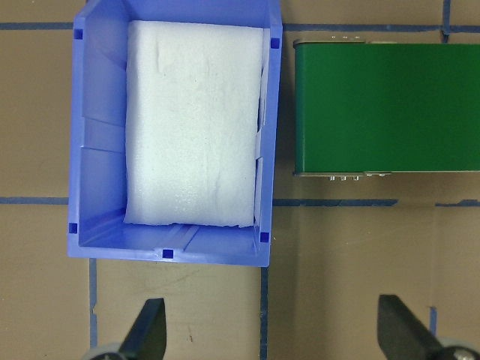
Q: How far sideways, vertically and forward or back is the white foam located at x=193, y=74 from the tool tip? I need it in m. Roughly is fine.
A: left: 0.08, up: 0.16, forward: 0.30
Q: Test item: indicate whether the blue bin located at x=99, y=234 is located left or right of the gripper.
A: left
Q: How much more forward travel do the fingers need to be level with the blue bin? I need it in m. Roughly is fine.
A: 0.22
